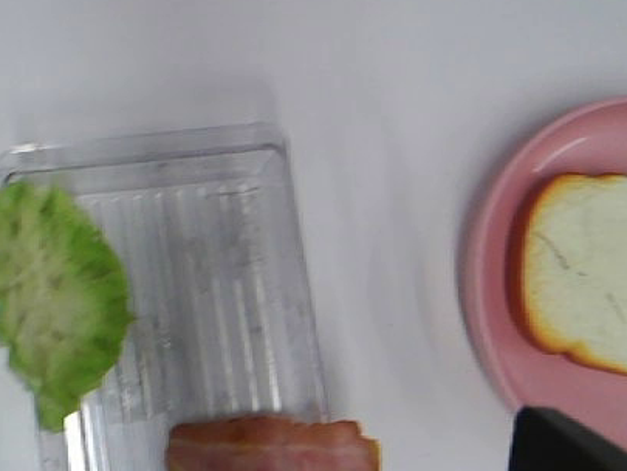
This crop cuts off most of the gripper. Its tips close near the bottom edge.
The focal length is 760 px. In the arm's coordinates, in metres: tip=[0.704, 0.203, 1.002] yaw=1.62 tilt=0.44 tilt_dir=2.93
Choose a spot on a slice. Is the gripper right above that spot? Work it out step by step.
Slice: pixel (623, 287)
Where the gripper would land: (153, 359)
Gap right in the image ~ 0.236 m
Gap up in the image ~ 0.041 m
Image right, in the arm's axes = (cos(yaw), sin(yaw)) = (cos(1.62), sin(1.62)) = (-0.049, 0.999)
Image up, in the arm's axes = (-sin(yaw), cos(yaw)) = (-0.999, -0.049)
Move = gap right * image right + gap up * image up = 0.236 * (-0.049, 0.999) + 0.041 * (-0.999, -0.049) = (-0.053, 0.234) m
Goal = tip + move = (0.704, 0.203) + (-0.053, 0.234) = (0.651, 0.437) m
Distance to move = sqrt((-0.053)**2 + 0.234**2) = 0.240 m
Lined up (within 0.02 m)? 0.240 >= 0.02, so no
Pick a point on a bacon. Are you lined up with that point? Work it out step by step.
Bacon: pixel (271, 462)
Where the gripper would land: (153, 359)
Gap right in the image ~ 0.061 m
Gap up in the image ~ -0.050 m
Image right, in the arm's axes = (cos(yaw), sin(yaw)) = (cos(1.62), sin(1.62)) = (-0.049, 0.999)
Image up, in the arm's axes = (-sin(yaw), cos(yaw)) = (-0.999, -0.049)
Move = gap right * image right + gap up * image up = 0.061 * (-0.049, 0.999) + (-0.050) * (-0.999, -0.049) = (0.047, 0.063) m
Goal = tip + move = (0.704, 0.203) + (0.047, 0.063) = (0.751, 0.266) m
Distance to move = sqrt(0.047**2 + 0.063**2) = 0.079 m
Lined up (within 0.02 m)? 0.079 >= 0.02, so no
